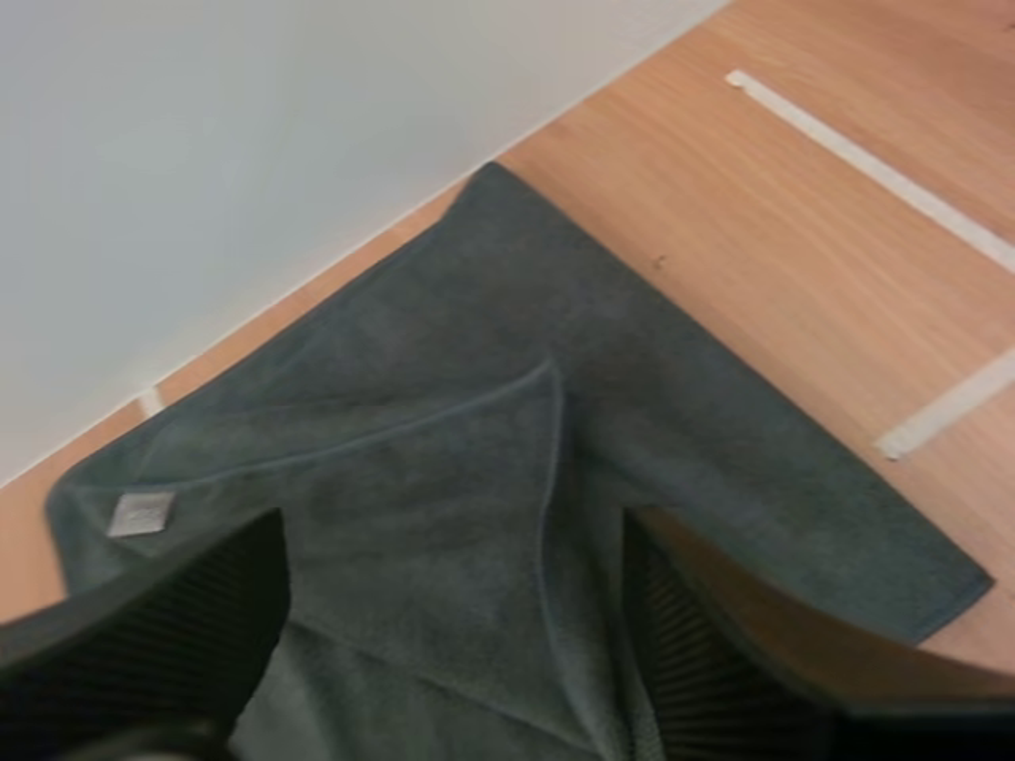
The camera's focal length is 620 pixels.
Operator: Using clock directions with 12 straight ahead, is the small grey label seen at <143, 511> nearer 3 o'clock or 9 o'clock for someone in front of the camera facing it?
Robot: 3 o'clock
Operator: Sweeping your eyes across from the left edge, would the small grey label seen at <143, 511> be seen after or before the midpoint?
Robot: before
